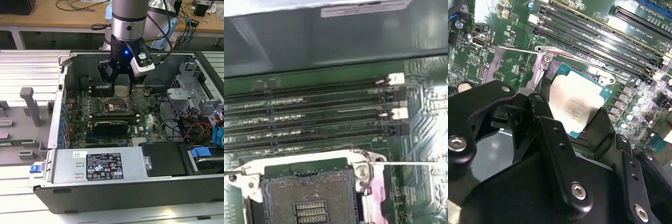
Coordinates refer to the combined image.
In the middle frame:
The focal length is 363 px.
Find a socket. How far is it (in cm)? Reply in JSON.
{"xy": [310, 210], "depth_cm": 23.2}
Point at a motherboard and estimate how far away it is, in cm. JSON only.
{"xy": [434, 123], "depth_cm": 23.4}
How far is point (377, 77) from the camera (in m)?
0.229
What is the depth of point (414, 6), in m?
0.128
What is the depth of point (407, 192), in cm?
23.6
